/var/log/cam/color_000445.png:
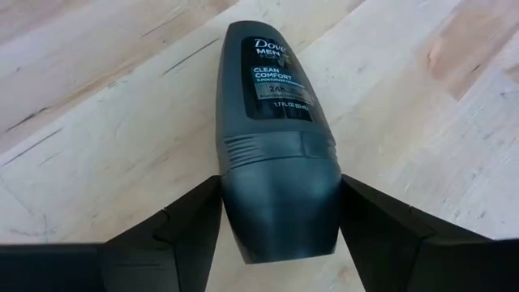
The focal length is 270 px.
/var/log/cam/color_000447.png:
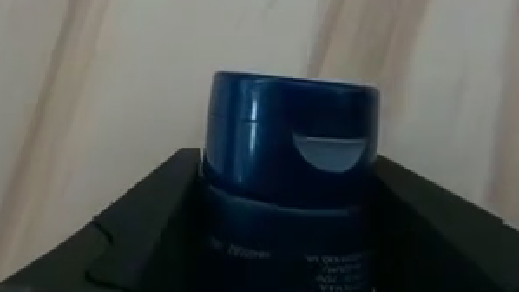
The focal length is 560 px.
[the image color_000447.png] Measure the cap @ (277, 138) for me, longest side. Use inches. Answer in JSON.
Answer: {"result_in": 1.1}
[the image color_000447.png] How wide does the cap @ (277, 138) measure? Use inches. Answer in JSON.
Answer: {"result_in": 0.7}
